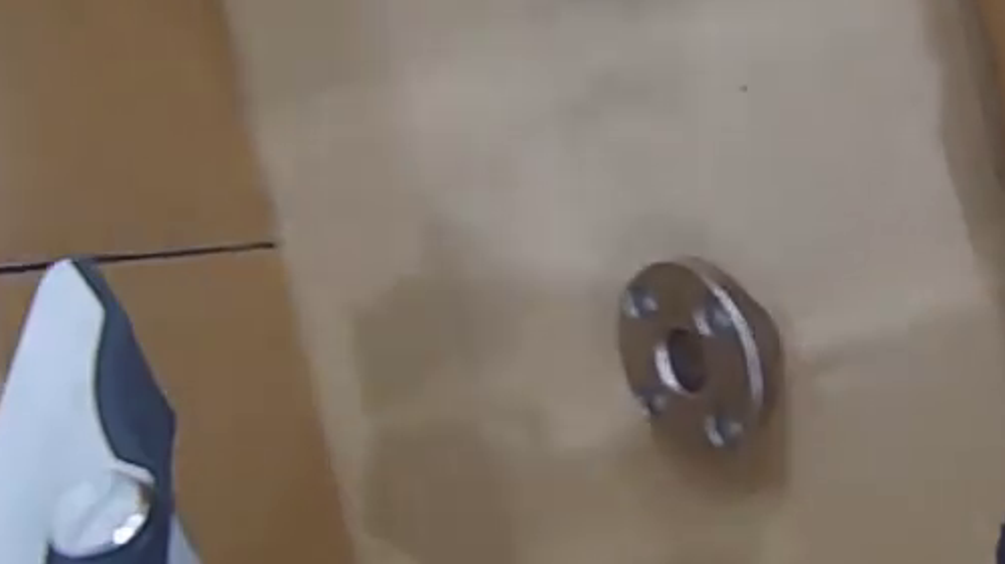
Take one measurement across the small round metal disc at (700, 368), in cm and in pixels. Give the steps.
Real size: about 5.3 cm
Edges: (700, 260), (700, 450)
Size in pixels = 450 - 260 = 190 px
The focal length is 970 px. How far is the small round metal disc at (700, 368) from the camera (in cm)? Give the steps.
Depth = focal length * real size / size in pixels = 970 * 5.3 / 190 = 27.1 cm
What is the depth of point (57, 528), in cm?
8.2
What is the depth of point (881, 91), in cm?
28.3
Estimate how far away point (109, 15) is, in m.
0.219
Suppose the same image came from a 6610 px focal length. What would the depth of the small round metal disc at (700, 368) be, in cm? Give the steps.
Depth = focal length * real size / size in pixels = 6610 * 5.3 / 190 = 184.4 cm
